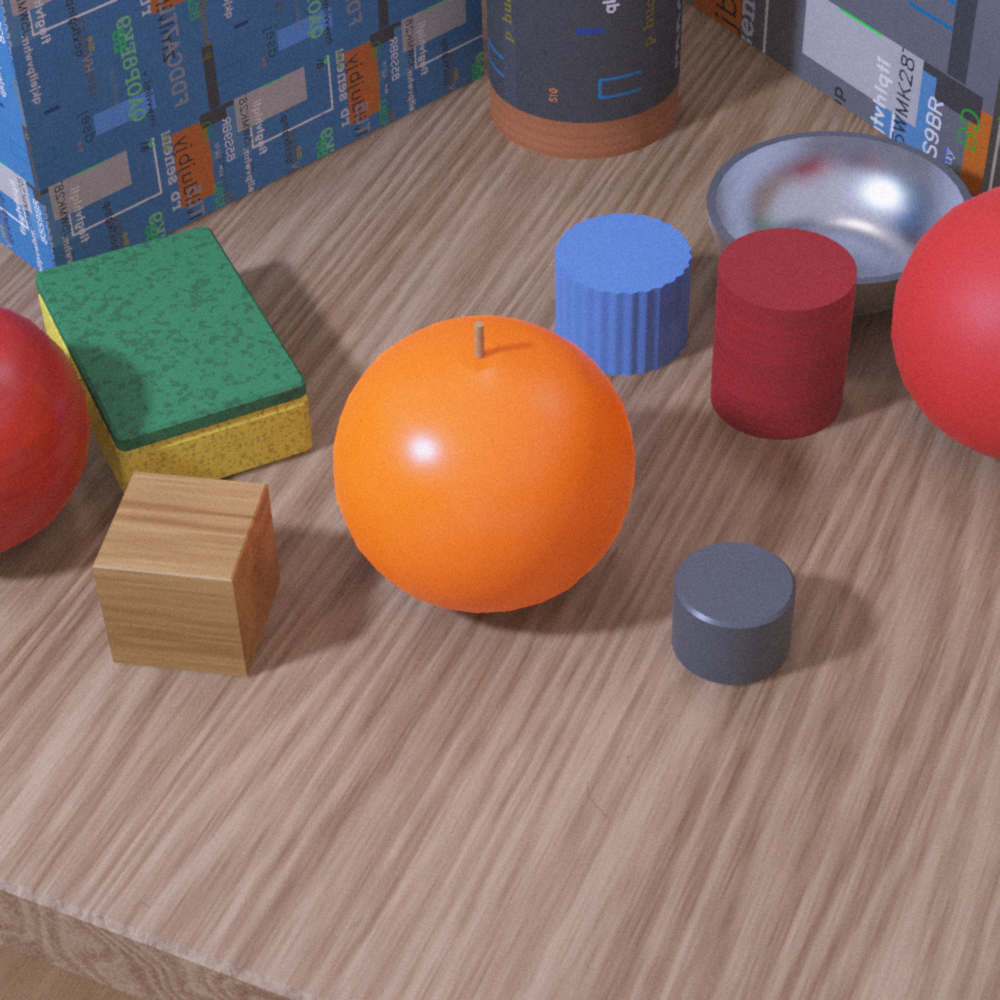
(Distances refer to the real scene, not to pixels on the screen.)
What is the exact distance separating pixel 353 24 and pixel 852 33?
0.174m

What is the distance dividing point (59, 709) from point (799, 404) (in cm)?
22.8

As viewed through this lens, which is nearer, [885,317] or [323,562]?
[323,562]

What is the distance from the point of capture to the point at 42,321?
66.6 centimetres

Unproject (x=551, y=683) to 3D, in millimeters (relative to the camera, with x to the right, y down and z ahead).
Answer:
(14, 48, 546)

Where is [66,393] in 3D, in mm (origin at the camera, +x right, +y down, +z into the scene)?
(-118, -29, 563)

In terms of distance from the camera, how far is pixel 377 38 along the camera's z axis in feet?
2.363

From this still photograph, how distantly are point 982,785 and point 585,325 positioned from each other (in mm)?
193

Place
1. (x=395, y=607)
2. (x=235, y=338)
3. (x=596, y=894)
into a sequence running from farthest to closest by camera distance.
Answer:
1. (x=235, y=338)
2. (x=395, y=607)
3. (x=596, y=894)

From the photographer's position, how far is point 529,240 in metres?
0.692

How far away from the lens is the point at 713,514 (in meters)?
0.592

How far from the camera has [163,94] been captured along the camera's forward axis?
0.666 metres

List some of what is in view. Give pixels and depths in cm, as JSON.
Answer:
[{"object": "sponge", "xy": [176, 360], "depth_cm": 60.6}]

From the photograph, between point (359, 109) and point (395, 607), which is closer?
point (395, 607)

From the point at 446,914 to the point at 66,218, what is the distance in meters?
0.285

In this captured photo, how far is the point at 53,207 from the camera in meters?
0.659

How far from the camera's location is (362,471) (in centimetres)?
52.9

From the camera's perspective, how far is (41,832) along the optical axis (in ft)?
1.686
